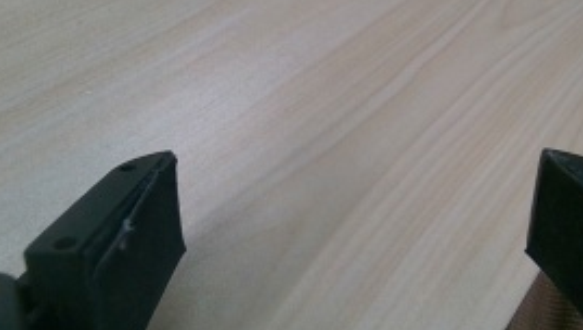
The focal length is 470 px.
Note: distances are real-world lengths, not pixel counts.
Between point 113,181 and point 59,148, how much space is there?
0.058 metres

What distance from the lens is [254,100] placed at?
0.513 ft

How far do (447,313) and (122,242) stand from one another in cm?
11.2

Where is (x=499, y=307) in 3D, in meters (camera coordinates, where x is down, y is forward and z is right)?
(0.047, 0.156, 0.070)

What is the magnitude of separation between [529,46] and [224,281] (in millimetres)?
174

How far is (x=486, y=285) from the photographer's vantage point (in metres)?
0.157

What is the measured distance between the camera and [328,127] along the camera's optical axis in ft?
0.528

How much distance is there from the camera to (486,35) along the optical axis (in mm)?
205

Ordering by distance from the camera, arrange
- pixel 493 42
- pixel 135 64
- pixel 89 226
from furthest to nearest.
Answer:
1. pixel 493 42
2. pixel 135 64
3. pixel 89 226

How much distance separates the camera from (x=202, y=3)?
0.165 m

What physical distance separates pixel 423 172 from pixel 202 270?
0.084 m

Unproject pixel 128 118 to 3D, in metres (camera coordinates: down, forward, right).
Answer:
(-0.014, 0.141, -0.048)

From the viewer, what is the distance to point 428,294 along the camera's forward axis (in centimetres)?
14.9

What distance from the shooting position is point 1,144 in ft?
0.419

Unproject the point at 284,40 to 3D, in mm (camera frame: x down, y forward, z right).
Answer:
(-45, 170, -2)

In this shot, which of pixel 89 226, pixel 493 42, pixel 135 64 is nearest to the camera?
pixel 89 226

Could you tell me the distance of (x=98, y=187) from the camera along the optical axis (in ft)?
0.271

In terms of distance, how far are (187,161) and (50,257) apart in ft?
0.256

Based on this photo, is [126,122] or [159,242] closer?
[159,242]

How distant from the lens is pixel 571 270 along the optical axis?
82 millimetres

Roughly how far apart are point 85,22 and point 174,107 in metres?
0.039

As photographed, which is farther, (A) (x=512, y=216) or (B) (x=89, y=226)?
(A) (x=512, y=216)
